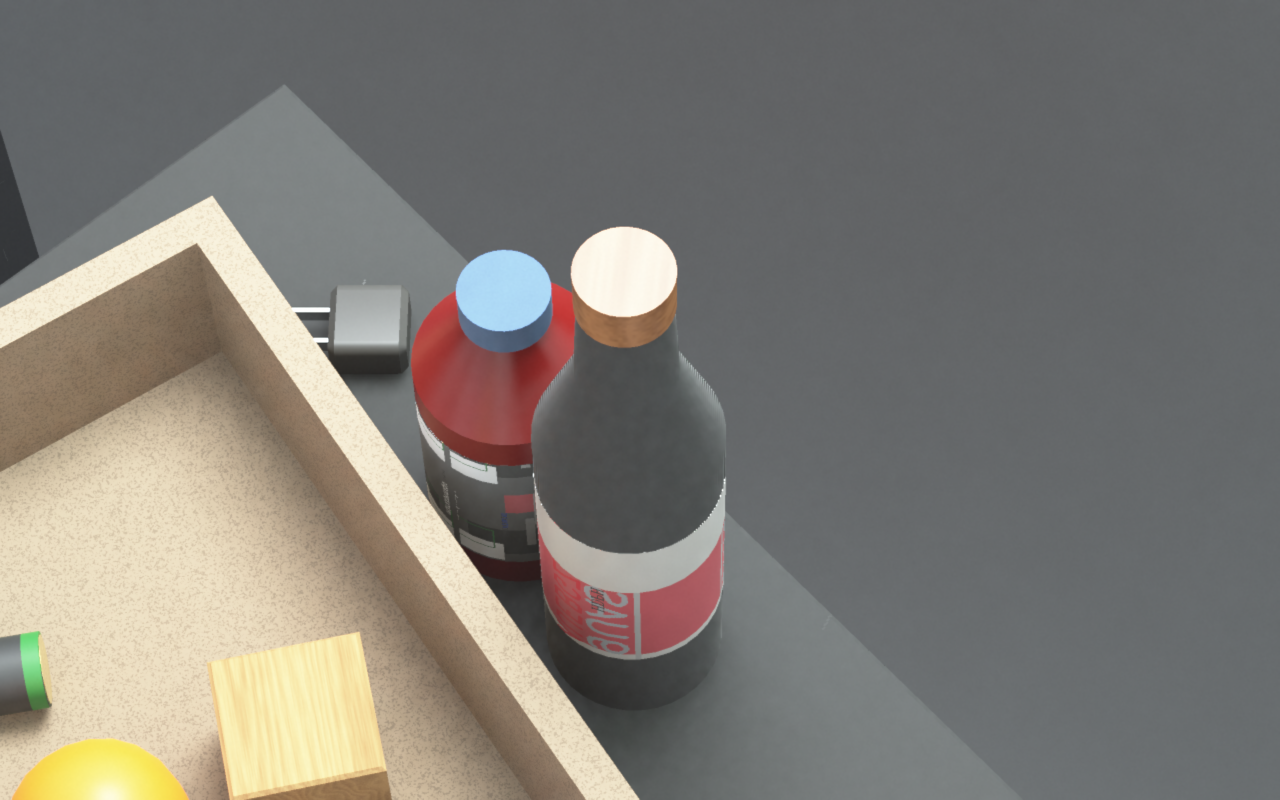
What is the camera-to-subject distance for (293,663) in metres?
1.104

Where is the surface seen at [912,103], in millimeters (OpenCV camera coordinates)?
(174, -190, 2185)

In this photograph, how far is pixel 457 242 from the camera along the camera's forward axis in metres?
2.136

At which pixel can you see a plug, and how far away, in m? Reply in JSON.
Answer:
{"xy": [365, 328], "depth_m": 1.206}

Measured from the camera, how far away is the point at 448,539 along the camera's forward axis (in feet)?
3.612

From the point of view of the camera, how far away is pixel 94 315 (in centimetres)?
115.6

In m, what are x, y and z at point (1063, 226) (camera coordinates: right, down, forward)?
(0.265, -0.109, 2.137)

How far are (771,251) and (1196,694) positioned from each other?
1.273ft

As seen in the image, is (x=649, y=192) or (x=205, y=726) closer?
(x=205, y=726)

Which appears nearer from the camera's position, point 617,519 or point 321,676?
point 617,519

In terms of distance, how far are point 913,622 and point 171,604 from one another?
2.926 ft

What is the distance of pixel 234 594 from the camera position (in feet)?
3.847

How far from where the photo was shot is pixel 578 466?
102.5 centimetres

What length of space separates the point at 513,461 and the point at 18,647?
0.591 feet

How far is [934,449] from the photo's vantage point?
2058 millimetres

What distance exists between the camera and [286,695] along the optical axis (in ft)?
3.602

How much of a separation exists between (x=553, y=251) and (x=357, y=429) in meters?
1.016

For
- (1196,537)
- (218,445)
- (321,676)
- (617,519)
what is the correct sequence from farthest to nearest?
(1196,537), (218,445), (321,676), (617,519)
